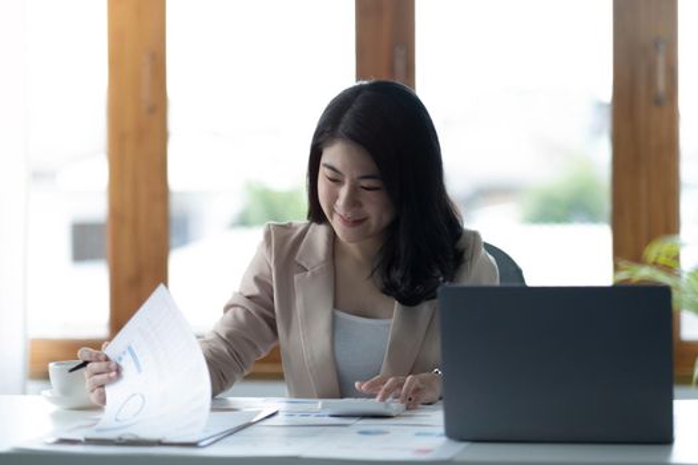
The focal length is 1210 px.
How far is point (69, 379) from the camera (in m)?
1.979
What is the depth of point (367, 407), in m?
1.833
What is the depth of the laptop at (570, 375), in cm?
155.5
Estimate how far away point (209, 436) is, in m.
1.638
